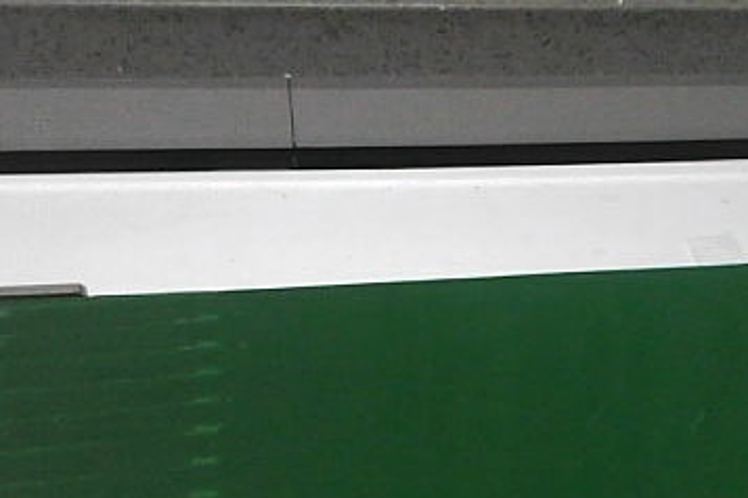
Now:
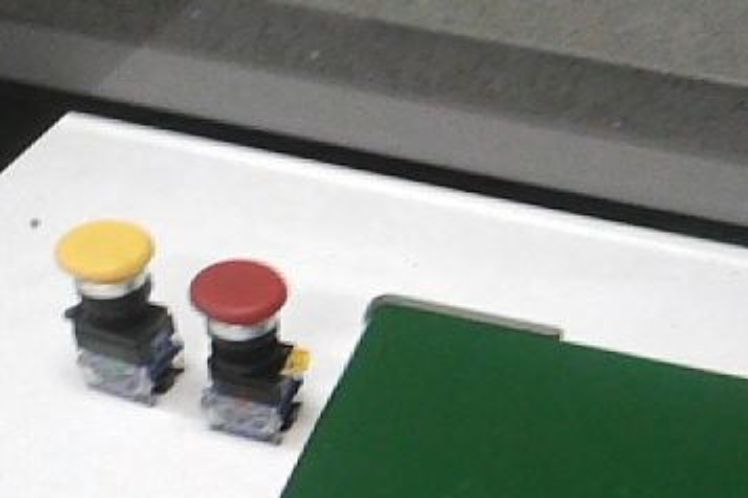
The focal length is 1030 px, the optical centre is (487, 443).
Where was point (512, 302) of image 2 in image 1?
[59, 273]
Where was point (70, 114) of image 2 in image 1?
out of view
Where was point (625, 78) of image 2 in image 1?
[107, 21]
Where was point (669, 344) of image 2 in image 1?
[233, 276]
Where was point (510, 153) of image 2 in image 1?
[19, 122]
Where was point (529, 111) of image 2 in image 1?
[21, 74]
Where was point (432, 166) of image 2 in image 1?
out of view
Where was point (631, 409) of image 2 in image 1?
[175, 340]
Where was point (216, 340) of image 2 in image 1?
out of view
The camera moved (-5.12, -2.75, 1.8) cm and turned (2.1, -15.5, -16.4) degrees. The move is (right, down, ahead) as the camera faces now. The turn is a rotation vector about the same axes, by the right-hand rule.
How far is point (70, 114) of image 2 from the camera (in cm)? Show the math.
In image 1: out of view, so can't triangulate
Depth ≈ 63.1 cm
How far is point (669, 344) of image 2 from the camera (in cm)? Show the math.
In image 1: (233, 276)
Lens distortion: small
With the camera's turn undone = (233, 276) rotated by (-2.1, 15.5, 16.4) degrees = (564, 294)
Disparity in x = 564 − 669 = -105 px
Pixels from centre = 564 − 487 = 77 px
Depth = (focal length × move right − pixels from centre × move ahead) ÷ disparity = (1030 × (-5.12) − 77 × 1.8) ÷ (-105) = (-5273.6 − 138.6) ÷ (-105) = -5412.2 ÷ (-105) = 51.5 cm
